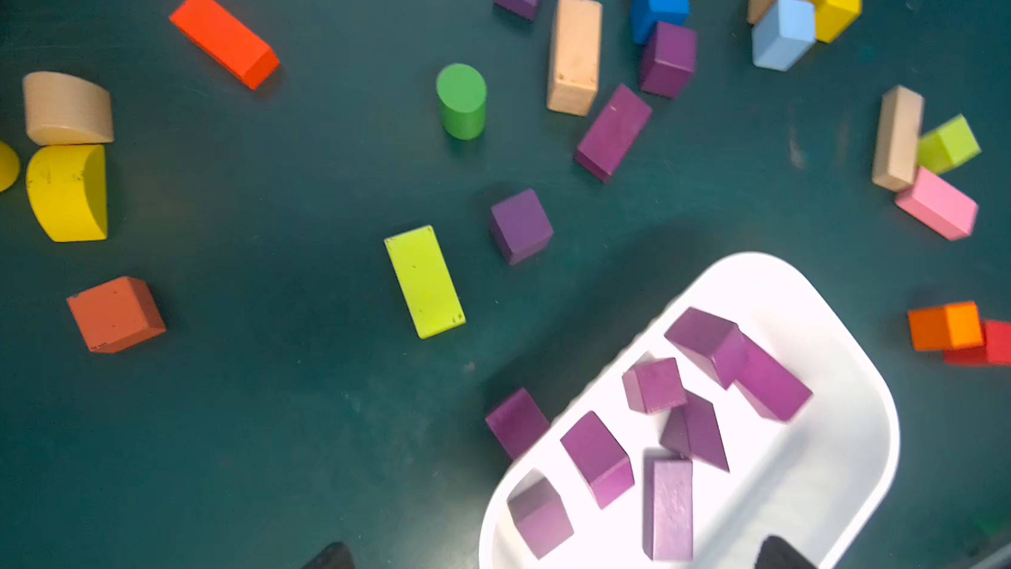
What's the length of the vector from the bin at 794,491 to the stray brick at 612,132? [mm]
261

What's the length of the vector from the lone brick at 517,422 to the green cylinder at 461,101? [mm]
183

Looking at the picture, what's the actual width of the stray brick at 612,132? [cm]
3.0

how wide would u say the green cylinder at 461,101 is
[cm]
2.7

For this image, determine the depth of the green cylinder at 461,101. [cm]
24.3

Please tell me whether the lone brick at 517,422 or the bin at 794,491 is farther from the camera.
bin

